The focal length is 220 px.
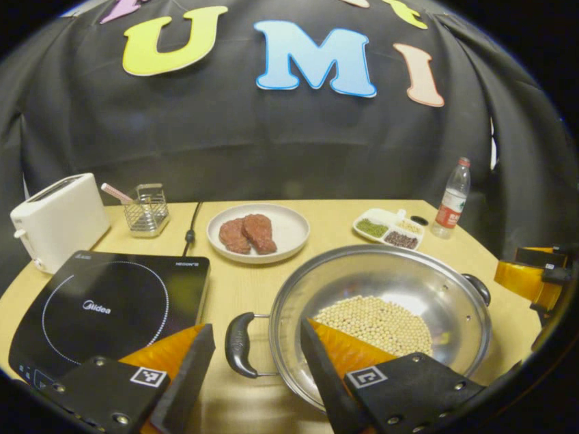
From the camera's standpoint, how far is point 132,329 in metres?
0.168

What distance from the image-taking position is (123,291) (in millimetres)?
216

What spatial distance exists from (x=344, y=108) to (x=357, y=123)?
0.213 feet

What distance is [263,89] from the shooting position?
0.522 metres

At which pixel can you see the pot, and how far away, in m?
[379, 311], 0.267 m

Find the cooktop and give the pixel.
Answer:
(117, 307)

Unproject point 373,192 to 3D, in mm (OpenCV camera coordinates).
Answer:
(295, -95, 724)

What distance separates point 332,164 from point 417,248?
0.380m

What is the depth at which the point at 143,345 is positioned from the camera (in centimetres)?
15.3

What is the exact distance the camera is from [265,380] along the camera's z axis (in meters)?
0.184

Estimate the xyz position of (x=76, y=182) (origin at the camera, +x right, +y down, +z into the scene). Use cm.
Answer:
(-46.0, -9.1, 30.1)

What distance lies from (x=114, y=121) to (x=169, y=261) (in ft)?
1.841

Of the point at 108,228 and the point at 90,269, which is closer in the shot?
the point at 90,269

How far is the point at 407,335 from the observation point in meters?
0.223

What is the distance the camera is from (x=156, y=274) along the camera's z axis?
260mm

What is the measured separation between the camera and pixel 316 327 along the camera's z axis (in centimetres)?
13.7

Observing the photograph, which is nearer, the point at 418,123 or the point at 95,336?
the point at 95,336

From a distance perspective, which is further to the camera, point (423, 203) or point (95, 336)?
point (423, 203)

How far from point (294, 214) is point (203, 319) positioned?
332 mm
